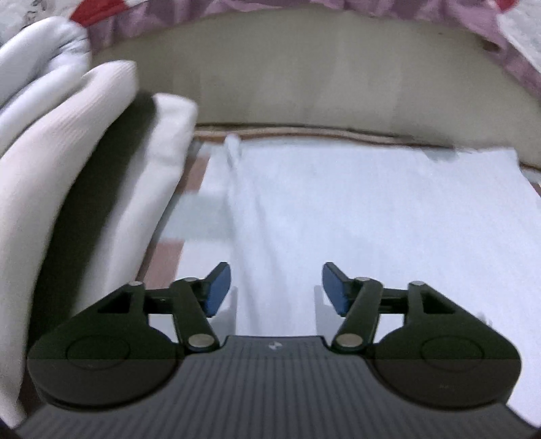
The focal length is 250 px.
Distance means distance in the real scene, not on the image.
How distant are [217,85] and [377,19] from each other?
216 millimetres

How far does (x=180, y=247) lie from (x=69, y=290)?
10.3cm

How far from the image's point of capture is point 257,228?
0.708 feet

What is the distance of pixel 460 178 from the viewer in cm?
25.3

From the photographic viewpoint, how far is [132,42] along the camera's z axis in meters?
0.235

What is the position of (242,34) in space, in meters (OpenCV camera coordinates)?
(-0.034, -0.202, 0.239)

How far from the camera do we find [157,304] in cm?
8.7

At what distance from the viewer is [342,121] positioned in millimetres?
321

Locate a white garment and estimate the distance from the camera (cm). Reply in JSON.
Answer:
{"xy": [355, 216], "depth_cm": 22.2}

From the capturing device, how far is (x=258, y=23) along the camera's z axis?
0.228m

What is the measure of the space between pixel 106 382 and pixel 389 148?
1.081 feet

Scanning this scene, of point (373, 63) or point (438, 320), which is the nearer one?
point (438, 320)

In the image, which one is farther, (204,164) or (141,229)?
(204,164)

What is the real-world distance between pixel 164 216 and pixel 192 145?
0.111 m

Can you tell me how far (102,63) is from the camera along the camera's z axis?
0.250 m

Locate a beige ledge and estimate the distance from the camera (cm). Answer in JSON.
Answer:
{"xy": [321, 78], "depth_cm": 27.8}

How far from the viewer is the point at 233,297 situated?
17.7cm

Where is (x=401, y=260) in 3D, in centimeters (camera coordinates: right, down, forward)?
(10.9, 4.3, 19.1)

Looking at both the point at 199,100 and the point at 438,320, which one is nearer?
the point at 438,320
